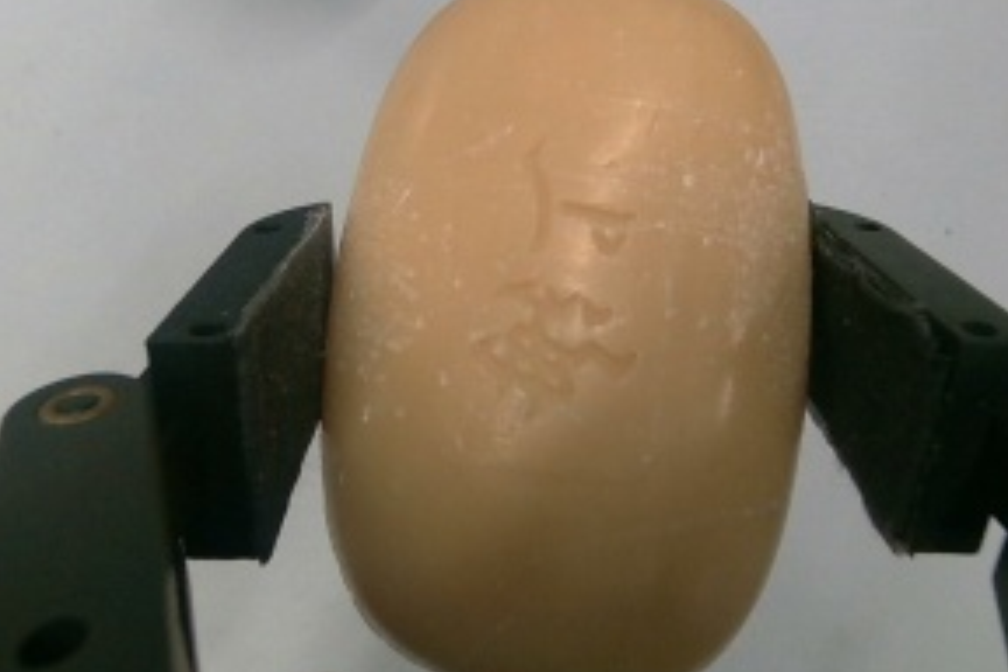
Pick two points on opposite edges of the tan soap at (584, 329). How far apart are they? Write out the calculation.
Real size ≈ 5.8 cm
Opposite edges: (330, 329), (806, 329)
Size in the image = 806 - 330 = 476 px
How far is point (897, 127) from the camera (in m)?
0.206
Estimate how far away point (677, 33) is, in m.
0.093
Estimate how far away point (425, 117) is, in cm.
9.2
